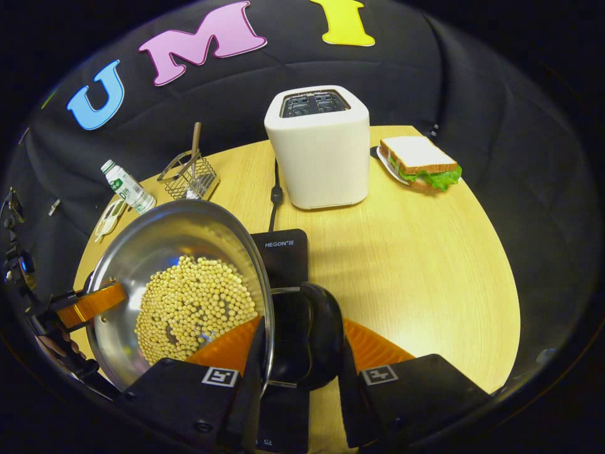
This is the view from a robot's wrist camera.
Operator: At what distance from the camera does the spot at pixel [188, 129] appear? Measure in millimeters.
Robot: I'd estimate 572 mm.
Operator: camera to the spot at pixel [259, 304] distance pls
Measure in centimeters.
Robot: Looks like 17.3 cm.
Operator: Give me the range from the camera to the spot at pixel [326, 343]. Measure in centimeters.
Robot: The spot at pixel [326, 343] sits about 9.8 cm away.
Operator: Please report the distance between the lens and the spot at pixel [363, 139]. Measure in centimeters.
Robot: Maybe 21.4 cm.
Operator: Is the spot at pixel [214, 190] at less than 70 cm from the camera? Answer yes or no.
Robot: Yes
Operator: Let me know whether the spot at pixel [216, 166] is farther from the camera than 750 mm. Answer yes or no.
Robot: No
